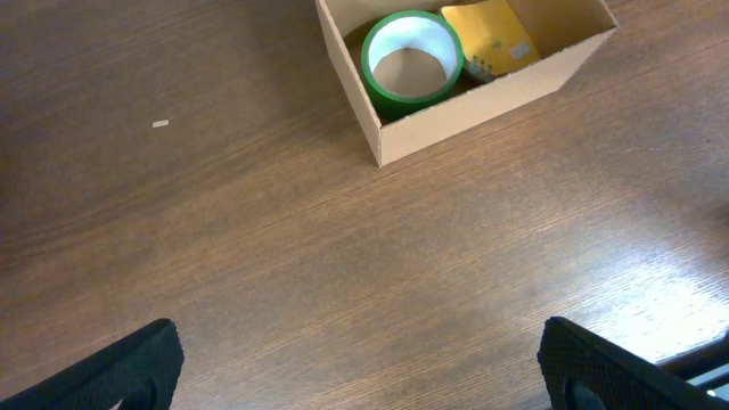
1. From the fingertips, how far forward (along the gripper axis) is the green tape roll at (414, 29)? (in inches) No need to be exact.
13 in.
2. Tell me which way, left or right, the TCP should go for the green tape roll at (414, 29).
Right.
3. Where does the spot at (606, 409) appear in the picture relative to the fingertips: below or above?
Below.
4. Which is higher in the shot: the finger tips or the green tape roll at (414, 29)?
The green tape roll at (414, 29).
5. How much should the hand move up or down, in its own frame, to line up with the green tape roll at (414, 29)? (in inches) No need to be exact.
Up: 3 in.
